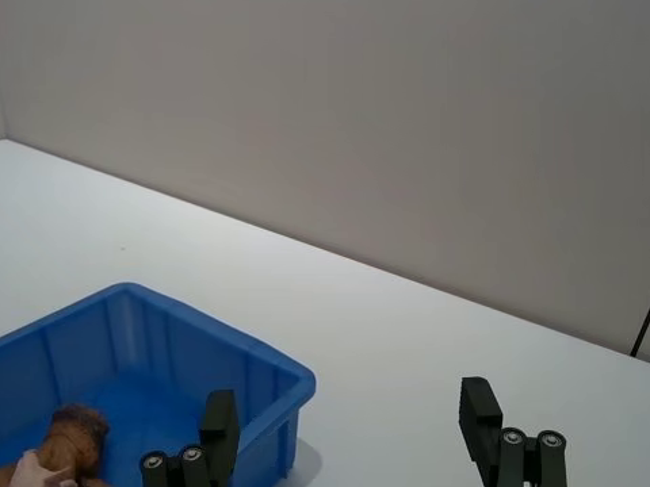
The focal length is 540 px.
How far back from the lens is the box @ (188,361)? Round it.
Roughly 37 centimetres from the viewpoint.
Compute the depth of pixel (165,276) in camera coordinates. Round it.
54 centimetres from the camera.
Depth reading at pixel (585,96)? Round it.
It's 42 centimetres away.
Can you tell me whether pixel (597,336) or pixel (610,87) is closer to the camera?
Closer: pixel (610,87)
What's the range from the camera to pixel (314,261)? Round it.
Maybe 58 centimetres.
